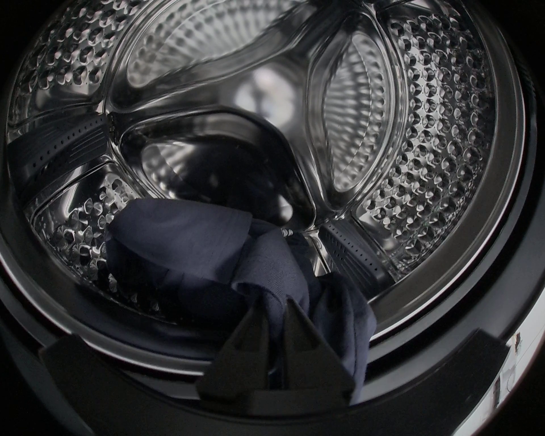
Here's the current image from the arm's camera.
Could you estimate how far point (259, 192) is from the camera? Answer in millimeters.
That's 247 mm.
does point (270, 125) exceed 400 mm in distance from the camera
no
What's the range from the camera to point (387, 259)? Answer in millimeters.
Point (387, 259) sits about 177 mm away.
In the actual world, point (329, 201) is how far from point (246, 147)? Answer in millimeters.
Around 177 mm.
Give me the range from the camera to point (173, 134). Answer in millimeters.
Depth: 162 mm.
how far away is point (246, 147) from the camera in this shot
Answer in millimeters.
I'd estimate 187 mm.
